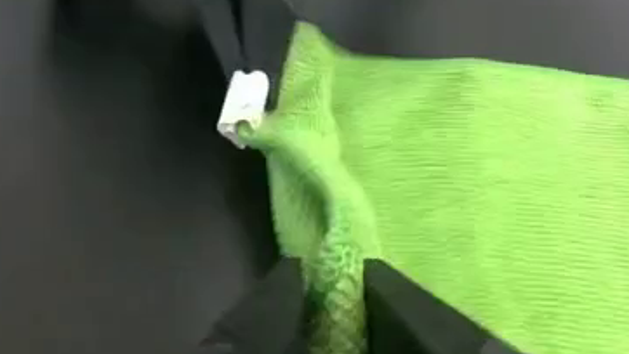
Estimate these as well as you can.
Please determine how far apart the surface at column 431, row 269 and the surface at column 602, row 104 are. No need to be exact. 9 cm
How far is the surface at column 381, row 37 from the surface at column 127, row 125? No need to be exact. 10 cm
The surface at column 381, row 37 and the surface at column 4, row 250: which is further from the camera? the surface at column 381, row 37
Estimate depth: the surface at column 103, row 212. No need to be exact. 17 cm
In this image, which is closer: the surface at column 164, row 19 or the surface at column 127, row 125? the surface at column 127, row 125
